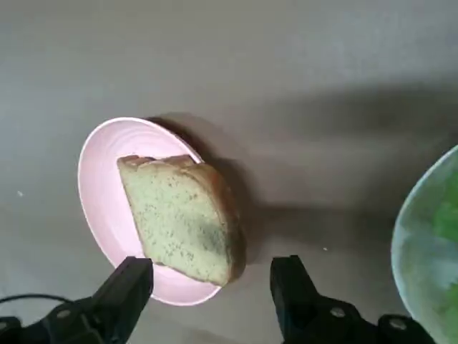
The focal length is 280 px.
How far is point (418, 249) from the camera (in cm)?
17.2
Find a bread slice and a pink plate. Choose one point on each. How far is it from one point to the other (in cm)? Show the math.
Bread slice: at (182, 203), depth ~ 21.8 cm
Pink plate: at (123, 136), depth ~ 26.8 cm
Offset in the image plane ~ 8.9 cm
Depth offset = 26.8 - 21.8 = 5.0 cm
Total distance = sqrt(offset in the image plane**2 + depth offset**2) = sqrt(8.9**2 + 5.0**2) = 10.2 cm
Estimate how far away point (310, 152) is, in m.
0.202
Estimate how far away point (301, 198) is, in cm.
21.5
